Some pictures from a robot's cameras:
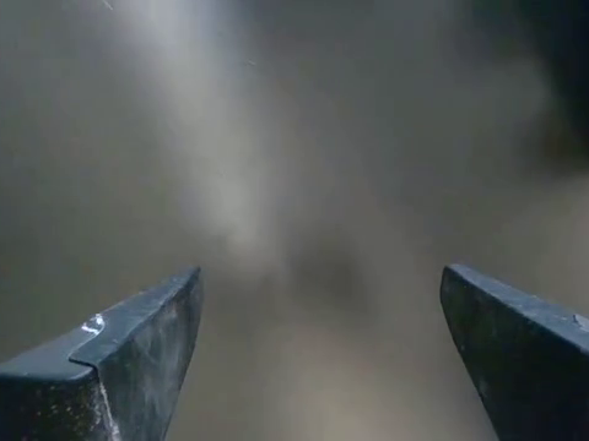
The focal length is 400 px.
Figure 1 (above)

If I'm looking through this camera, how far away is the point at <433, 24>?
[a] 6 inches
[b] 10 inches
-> b
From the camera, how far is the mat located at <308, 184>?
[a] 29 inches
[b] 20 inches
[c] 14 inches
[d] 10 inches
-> d
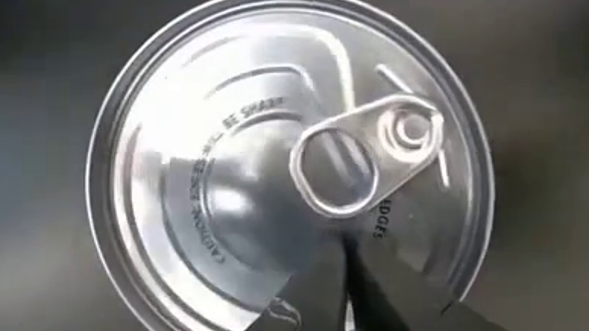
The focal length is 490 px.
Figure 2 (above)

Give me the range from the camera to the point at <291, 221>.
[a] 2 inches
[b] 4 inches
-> b
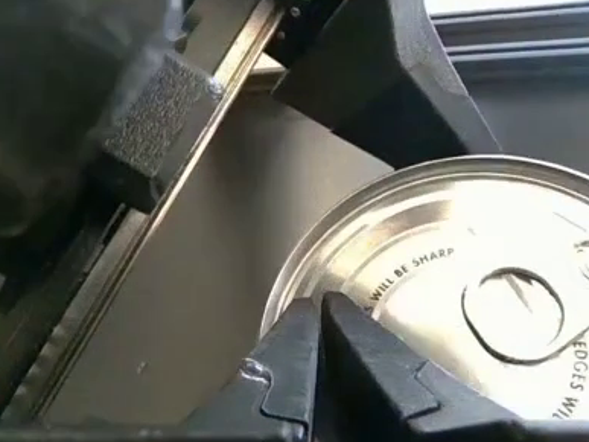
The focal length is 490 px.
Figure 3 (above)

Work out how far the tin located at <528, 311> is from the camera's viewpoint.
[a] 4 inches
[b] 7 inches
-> a
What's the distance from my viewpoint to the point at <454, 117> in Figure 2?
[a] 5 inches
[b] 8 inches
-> a
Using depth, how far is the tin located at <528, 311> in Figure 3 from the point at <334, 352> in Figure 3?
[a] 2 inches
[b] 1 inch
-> a
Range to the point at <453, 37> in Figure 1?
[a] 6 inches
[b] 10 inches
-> b
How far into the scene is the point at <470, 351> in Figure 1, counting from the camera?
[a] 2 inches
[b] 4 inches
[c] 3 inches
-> b
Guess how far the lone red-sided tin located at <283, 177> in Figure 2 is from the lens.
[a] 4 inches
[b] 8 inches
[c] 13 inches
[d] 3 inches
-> a
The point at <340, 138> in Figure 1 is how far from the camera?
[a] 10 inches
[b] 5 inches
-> a
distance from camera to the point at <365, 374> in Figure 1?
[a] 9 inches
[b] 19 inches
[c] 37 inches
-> a
